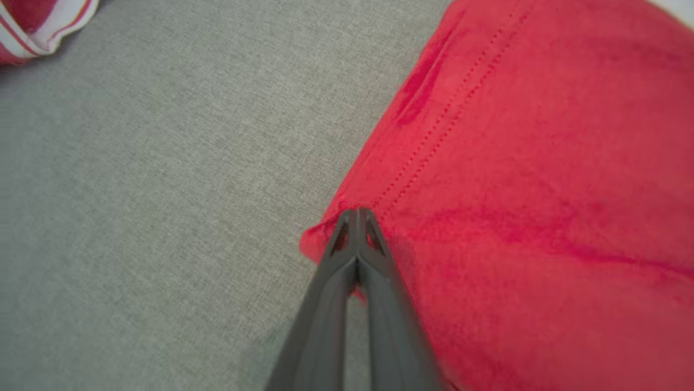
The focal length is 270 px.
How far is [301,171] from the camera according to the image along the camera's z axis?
0.131 m

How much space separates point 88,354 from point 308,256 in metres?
0.128

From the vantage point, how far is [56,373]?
13.1 cm

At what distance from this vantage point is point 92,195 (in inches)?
5.58

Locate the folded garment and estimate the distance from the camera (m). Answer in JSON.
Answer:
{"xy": [541, 190], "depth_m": 0.121}

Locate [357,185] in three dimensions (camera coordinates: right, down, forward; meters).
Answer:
(0.005, -0.004, 0.126)

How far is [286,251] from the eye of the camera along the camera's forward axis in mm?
123

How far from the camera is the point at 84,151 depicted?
14.8cm

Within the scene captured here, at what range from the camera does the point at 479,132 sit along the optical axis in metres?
0.128

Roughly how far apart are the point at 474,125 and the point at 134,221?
0.179 meters

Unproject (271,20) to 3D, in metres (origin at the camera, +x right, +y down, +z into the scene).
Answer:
(-0.044, -0.101, 0.154)

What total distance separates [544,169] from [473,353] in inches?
3.47

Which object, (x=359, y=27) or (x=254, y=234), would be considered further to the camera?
(x=359, y=27)

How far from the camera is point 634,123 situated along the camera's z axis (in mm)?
122

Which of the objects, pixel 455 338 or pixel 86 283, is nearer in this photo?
pixel 455 338

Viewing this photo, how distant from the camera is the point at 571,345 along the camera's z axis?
4.07 inches

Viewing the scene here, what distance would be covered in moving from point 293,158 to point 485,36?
0.392 ft
